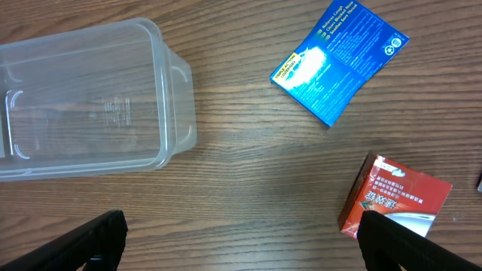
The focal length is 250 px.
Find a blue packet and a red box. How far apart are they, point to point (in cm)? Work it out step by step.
Blue packet: pixel (352, 44), depth ≈ 23.7 cm
Red box: pixel (394, 190), depth ≈ 22.9 cm
Offset in the image plane ≈ 14.6 cm
Depth offset = 23.7 - 22.9 = 0.8 cm
Distance = √(offset in the image plane² + depth offset²) = √(14.6² + 0.8²) = 14.6 cm
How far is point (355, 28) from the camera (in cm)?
23.8
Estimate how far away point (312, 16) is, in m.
0.275
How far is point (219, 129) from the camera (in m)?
0.299
